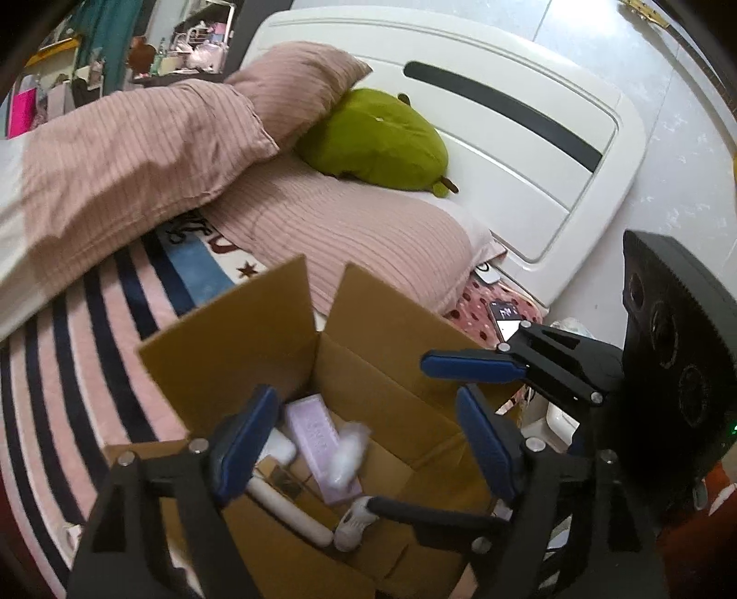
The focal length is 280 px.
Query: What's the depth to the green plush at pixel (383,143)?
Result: 479 mm
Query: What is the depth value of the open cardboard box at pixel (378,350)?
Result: 213 mm
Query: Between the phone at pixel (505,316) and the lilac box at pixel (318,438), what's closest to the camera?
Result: the lilac box
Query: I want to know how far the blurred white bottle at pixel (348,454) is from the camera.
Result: 236 mm
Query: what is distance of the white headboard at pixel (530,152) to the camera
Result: 470 mm
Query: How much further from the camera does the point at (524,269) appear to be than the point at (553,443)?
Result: 159 mm
